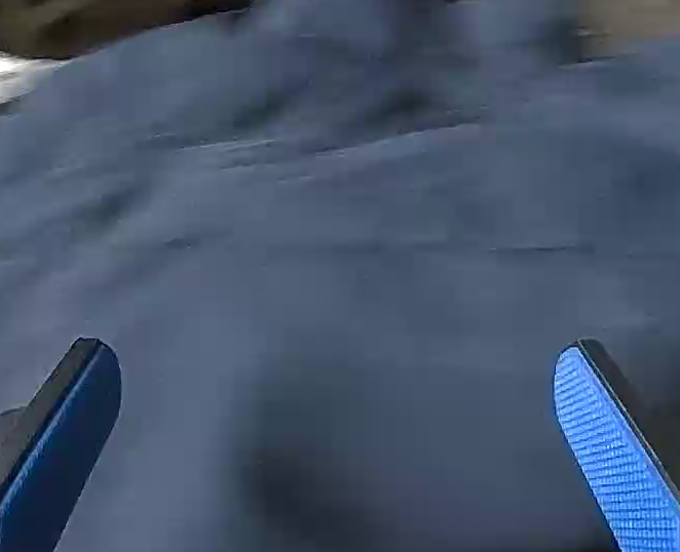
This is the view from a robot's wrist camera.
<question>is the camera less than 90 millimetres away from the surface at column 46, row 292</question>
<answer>No</answer>
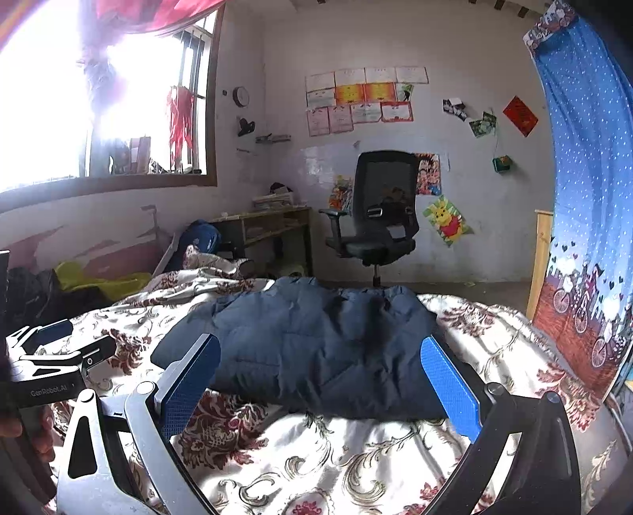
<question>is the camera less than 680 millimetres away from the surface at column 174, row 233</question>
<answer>No</answer>
